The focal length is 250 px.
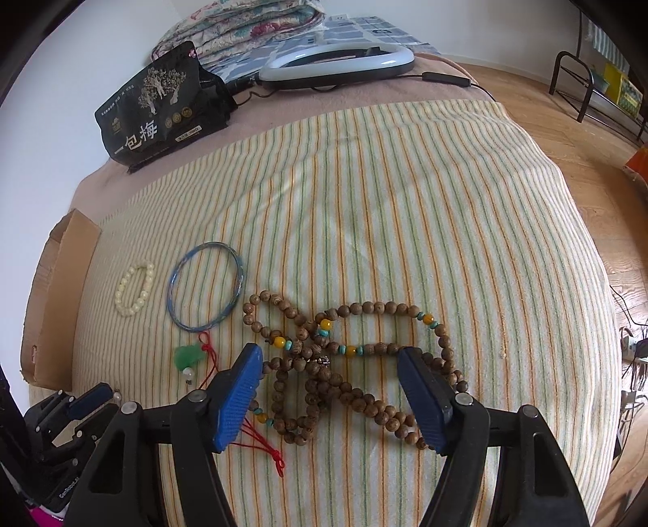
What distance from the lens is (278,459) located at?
0.361ft

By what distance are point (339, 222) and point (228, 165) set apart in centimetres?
14.5

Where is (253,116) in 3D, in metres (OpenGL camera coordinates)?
(-0.095, 0.219, -0.268)

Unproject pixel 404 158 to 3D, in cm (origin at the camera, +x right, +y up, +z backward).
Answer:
(6.2, 9.7, -17.1)

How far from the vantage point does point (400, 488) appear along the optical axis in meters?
0.092

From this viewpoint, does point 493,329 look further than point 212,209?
No

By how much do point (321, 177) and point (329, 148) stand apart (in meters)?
0.035

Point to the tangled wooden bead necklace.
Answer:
(320, 365)

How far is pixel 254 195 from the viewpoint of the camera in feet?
0.619

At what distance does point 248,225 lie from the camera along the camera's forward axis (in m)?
0.178

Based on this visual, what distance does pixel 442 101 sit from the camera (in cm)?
19.7

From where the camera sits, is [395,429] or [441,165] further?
[441,165]

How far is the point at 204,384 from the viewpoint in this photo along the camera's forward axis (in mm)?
139

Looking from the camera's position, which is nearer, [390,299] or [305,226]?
[390,299]

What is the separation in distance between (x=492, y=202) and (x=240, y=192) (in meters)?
0.200

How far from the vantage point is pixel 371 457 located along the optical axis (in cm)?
10.3

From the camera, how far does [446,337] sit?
117 millimetres

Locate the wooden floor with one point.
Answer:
(567, 134)

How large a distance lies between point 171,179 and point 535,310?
37.0 cm
